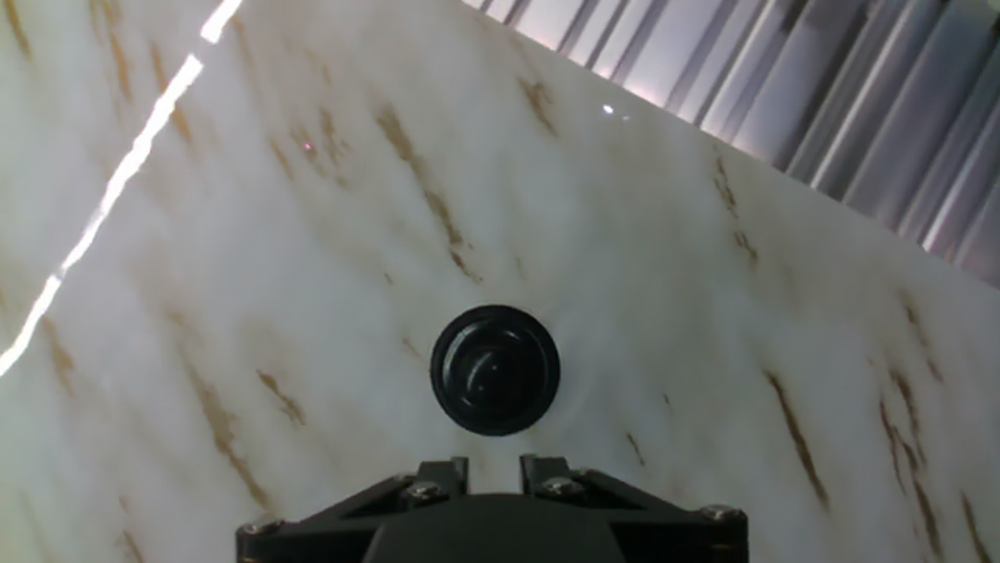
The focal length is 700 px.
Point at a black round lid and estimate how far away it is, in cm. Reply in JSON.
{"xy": [494, 360], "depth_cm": 31.2}
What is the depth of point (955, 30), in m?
0.47
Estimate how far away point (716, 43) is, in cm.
47.0
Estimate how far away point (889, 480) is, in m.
0.45
